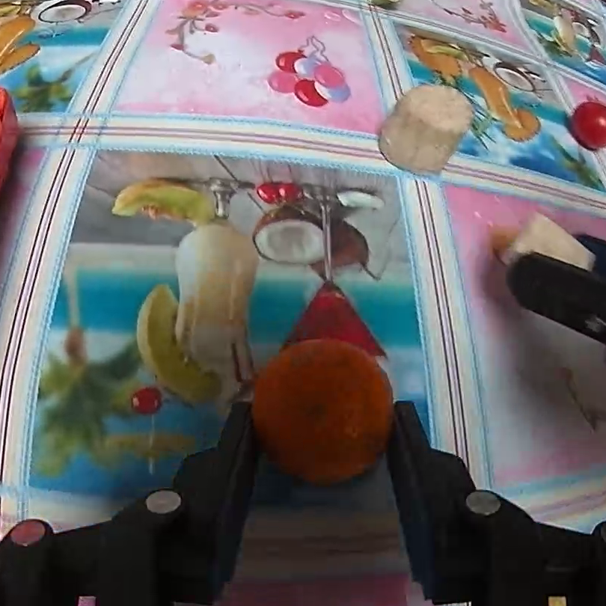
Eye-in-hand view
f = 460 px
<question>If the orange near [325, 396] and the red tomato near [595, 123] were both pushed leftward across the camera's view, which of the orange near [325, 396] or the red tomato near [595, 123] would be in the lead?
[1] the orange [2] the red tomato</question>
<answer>1</answer>
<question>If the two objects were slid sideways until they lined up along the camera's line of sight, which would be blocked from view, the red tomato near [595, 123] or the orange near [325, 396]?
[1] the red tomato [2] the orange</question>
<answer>1</answer>
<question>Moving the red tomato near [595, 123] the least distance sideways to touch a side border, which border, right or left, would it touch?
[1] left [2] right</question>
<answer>2</answer>
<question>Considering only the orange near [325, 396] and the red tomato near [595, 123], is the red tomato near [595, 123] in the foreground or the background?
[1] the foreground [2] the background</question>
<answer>2</answer>
